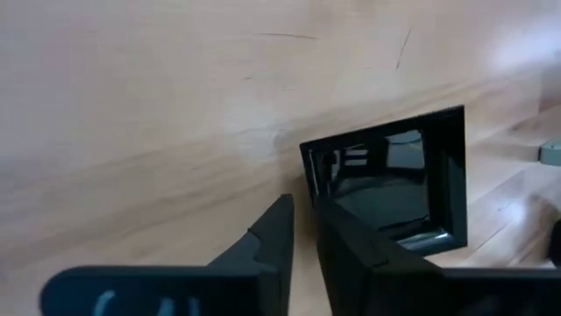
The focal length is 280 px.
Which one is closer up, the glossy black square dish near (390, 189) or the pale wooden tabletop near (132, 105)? the pale wooden tabletop
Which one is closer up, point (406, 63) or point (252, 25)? point (252, 25)
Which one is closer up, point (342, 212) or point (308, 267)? point (342, 212)
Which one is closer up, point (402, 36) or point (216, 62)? point (216, 62)
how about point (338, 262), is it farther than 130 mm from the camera nope
